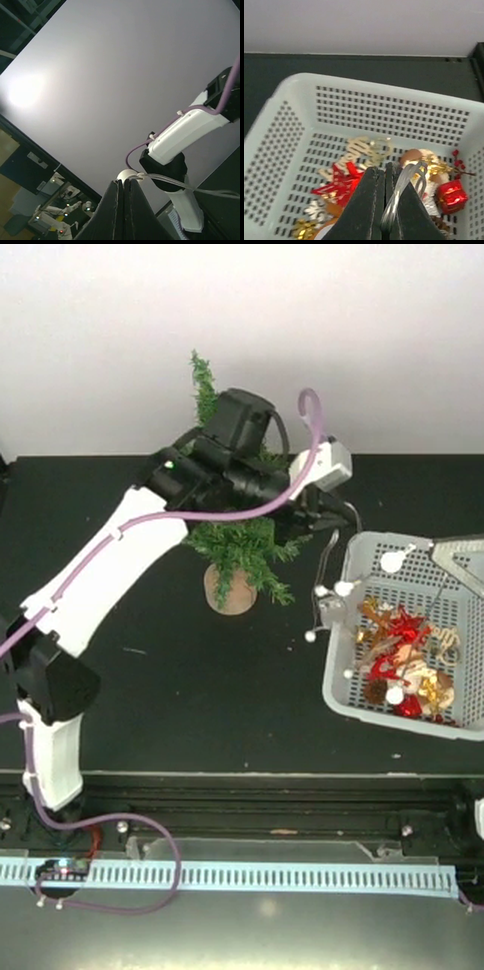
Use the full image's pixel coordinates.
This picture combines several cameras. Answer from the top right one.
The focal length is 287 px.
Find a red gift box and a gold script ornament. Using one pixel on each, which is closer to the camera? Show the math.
Red gift box: pixel (451, 196), depth ~ 40.7 cm
Gold script ornament: pixel (361, 150), depth ~ 48.1 cm
Comparison: 40.7 < 48.1
Closer: red gift box
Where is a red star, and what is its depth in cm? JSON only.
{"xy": [339, 181], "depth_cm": 43.8}
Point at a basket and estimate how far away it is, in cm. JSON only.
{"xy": [283, 125], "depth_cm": 43.3}
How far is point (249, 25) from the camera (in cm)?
64.4
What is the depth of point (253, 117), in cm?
52.5
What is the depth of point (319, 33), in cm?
66.8
